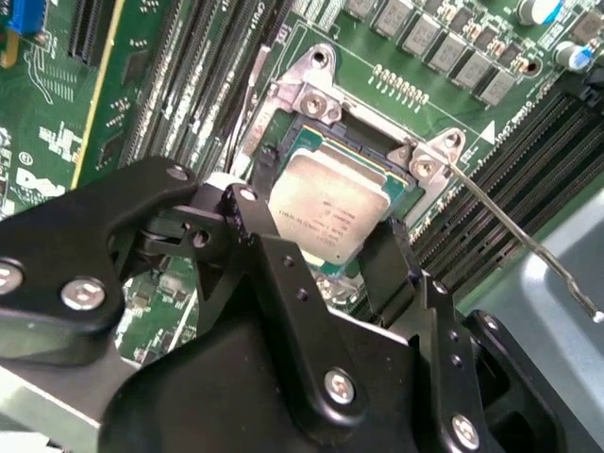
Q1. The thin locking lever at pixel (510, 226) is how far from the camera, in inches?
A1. About 4.0 inches

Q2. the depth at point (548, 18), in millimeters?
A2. About 106 millimeters

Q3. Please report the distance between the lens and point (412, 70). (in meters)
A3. About 0.123 meters

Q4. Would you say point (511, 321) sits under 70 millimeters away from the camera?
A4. No

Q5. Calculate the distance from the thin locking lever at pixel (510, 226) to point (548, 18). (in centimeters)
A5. About 6.1 centimeters

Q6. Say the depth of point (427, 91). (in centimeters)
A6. About 12.6 centimeters

